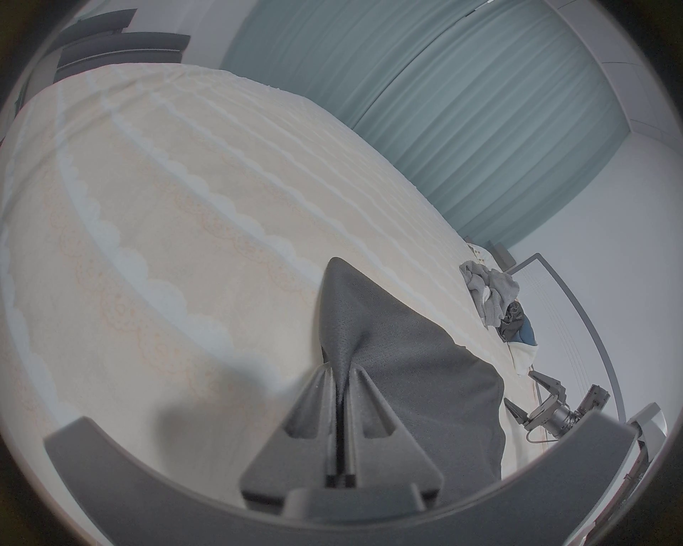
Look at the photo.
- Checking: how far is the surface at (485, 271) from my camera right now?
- I'd say 492mm.
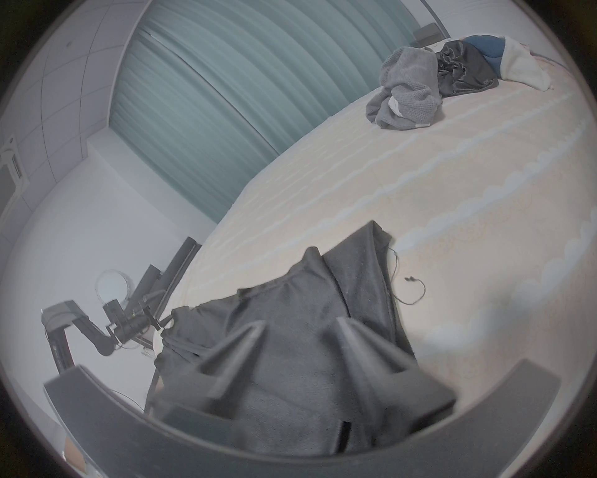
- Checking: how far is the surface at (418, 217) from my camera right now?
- I'd say 118mm.
